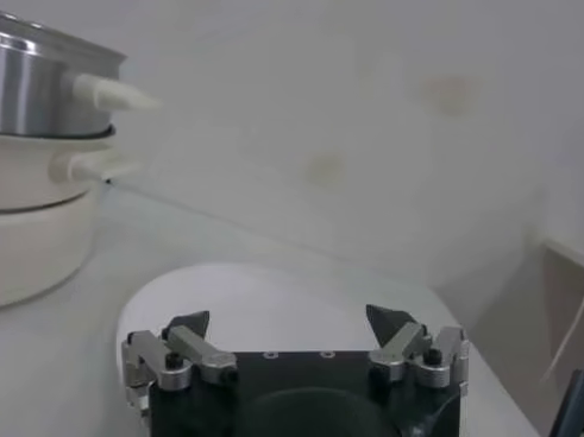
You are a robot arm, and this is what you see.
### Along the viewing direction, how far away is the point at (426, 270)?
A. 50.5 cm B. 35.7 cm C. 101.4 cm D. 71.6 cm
D

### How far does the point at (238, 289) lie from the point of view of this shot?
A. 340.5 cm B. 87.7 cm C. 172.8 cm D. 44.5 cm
D

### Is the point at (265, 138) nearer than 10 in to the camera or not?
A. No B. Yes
A

